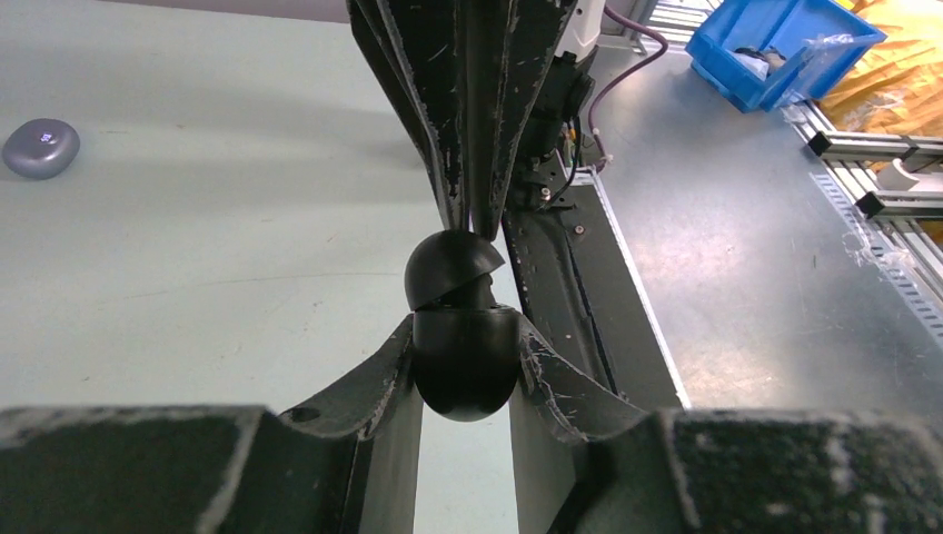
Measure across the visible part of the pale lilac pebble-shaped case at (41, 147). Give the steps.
Real size: about 6.1 cm
Edges: (17, 173), (66, 123)
Size in pixels = sqrt((66 - 17)^2 + (173 - 123)^2) = 70 px
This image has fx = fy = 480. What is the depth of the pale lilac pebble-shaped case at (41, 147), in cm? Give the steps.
Depth = focal length * real size / size in pixels = 480 * 6.1 / 70 = 41.8 cm
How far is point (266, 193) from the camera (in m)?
0.473
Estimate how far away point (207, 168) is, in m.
0.477
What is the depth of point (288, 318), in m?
0.401
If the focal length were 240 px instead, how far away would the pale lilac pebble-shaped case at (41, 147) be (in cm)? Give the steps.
Depth = focal length * real size / size in pixels = 240 * 6.1 / 70 = 20.9 cm
